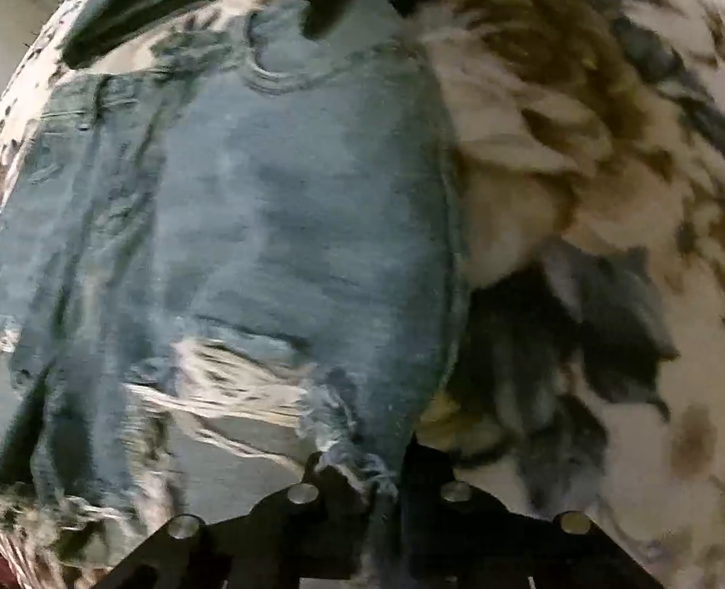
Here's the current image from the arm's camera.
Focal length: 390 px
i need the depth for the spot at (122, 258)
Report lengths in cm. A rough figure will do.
around 18 cm
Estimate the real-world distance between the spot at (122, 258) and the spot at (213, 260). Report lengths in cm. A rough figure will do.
around 8 cm
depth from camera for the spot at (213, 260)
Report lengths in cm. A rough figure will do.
around 14 cm
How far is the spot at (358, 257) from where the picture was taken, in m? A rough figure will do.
around 0.12 m
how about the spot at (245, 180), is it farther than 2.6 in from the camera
yes
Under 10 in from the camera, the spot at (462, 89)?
yes
